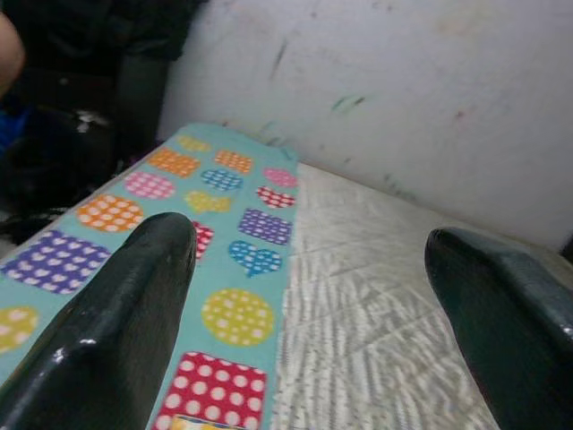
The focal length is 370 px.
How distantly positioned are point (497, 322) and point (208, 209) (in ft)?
2.840

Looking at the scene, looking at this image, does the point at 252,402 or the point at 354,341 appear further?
the point at 354,341

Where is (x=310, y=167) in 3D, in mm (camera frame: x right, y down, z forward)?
(75, -186, 1441)

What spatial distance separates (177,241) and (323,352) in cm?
60.4

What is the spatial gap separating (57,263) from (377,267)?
705 mm

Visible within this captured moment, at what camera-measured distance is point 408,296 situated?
0.881 m

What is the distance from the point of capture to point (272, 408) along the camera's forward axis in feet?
1.684

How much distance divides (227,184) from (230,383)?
62.4 centimetres

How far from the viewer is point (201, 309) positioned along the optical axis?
626 mm

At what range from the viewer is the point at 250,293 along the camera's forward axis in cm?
69.8

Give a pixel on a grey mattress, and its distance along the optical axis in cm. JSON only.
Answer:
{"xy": [394, 305], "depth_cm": 82.6}

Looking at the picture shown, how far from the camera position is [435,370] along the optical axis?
2.269ft

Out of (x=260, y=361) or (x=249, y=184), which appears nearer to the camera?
(x=260, y=361)

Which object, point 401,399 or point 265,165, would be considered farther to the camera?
point 265,165

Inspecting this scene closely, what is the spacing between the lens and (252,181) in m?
1.124

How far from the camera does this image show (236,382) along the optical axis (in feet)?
1.730

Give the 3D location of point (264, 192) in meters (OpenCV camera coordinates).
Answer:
(-0.080, -0.066, 1.095)

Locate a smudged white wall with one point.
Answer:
(404, 98)

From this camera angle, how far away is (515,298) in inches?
2.66
